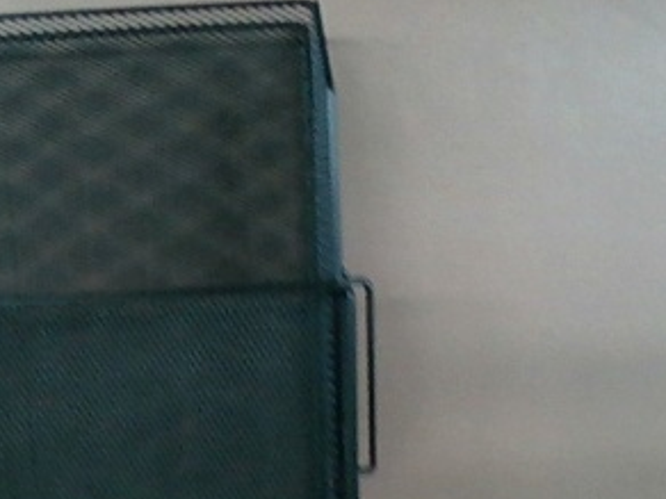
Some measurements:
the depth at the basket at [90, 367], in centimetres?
50.3 cm

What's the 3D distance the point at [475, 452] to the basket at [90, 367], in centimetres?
24.0 cm

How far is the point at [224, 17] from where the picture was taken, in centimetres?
50.8 cm

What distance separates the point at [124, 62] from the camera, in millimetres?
500 mm

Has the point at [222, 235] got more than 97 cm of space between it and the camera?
Nope

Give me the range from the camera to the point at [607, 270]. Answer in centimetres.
55.1 cm

